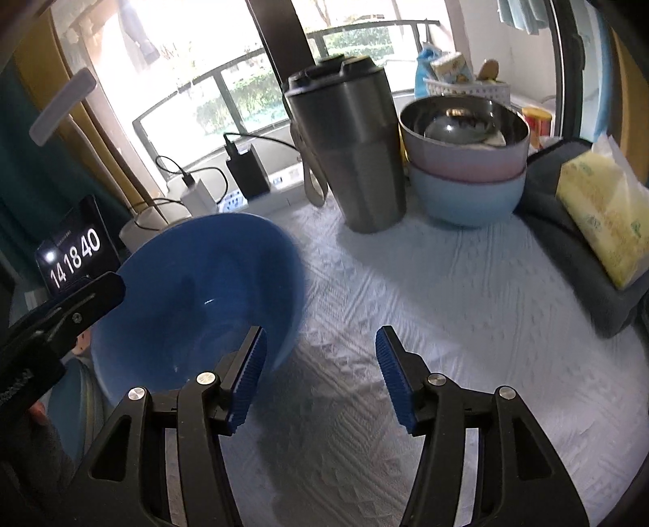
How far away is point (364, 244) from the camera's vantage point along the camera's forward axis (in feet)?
0.788

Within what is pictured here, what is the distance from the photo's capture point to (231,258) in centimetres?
19.1

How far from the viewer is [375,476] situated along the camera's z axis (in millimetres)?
108

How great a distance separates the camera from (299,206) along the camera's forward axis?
12.63 inches

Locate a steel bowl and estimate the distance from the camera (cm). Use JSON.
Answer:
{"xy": [463, 122], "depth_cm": 17.7}

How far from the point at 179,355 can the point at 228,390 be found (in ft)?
0.467

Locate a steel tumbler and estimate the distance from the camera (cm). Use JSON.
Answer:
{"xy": [349, 153], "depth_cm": 18.5}

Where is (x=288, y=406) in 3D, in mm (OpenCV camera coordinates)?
(-23, 100, 156)

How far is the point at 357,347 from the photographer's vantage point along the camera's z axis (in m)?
0.173

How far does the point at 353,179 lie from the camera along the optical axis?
0.204 metres

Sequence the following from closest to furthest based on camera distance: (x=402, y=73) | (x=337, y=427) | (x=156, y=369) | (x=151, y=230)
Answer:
(x=337, y=427)
(x=156, y=369)
(x=151, y=230)
(x=402, y=73)

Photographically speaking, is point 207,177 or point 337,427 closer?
point 337,427

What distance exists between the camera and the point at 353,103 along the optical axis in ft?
0.499

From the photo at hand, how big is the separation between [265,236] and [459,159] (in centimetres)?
14.8

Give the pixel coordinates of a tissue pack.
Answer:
(600, 211)

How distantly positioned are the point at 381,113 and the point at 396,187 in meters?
0.073

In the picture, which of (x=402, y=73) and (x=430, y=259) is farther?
(x=402, y=73)

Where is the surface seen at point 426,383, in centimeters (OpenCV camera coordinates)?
(3.6, 4.0, 7.3)

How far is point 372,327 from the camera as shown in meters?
0.180

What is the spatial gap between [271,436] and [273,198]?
0.907ft

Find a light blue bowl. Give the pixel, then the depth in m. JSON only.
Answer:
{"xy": [467, 198], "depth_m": 0.165}
